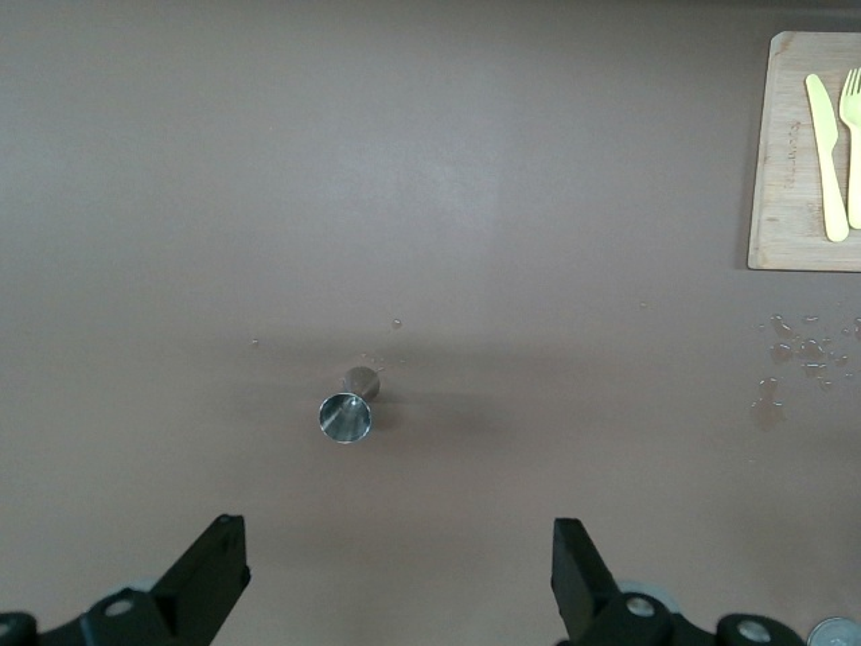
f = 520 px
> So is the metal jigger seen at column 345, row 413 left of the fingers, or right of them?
left
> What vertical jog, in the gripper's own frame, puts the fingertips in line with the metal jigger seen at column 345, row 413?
down 4.2 centimetres
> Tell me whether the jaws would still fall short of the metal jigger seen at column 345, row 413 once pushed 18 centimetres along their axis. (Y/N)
Y
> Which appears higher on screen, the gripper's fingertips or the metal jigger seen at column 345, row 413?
the metal jigger seen at column 345, row 413
